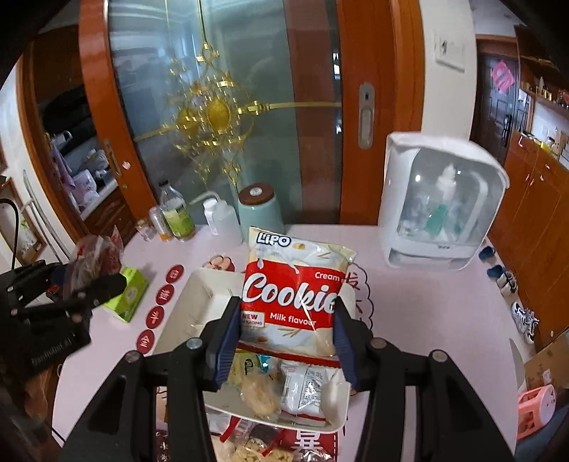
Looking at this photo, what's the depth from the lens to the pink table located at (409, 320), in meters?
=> Estimated at 0.370 meters.
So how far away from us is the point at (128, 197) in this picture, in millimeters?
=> 656 millimeters, roughly.
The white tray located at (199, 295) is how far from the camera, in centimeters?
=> Estimated at 42.4 centimeters.
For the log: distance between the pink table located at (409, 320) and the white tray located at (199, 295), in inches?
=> Around 17.2 inches, point to point.
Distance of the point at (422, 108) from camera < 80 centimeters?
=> Yes
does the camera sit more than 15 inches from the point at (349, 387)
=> No
